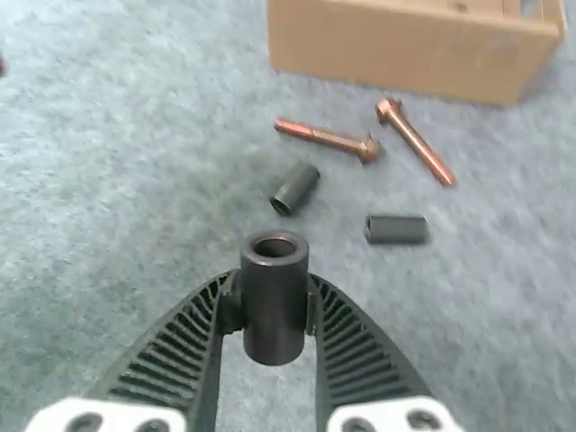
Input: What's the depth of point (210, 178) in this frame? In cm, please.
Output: 27.4 cm
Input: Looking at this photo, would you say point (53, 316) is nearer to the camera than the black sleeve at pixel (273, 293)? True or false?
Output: false
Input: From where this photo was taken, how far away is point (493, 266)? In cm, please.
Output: 25.3 cm
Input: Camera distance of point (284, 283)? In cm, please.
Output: 11.0 cm
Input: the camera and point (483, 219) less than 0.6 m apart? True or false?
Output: true
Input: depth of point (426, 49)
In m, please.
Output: 0.274 m
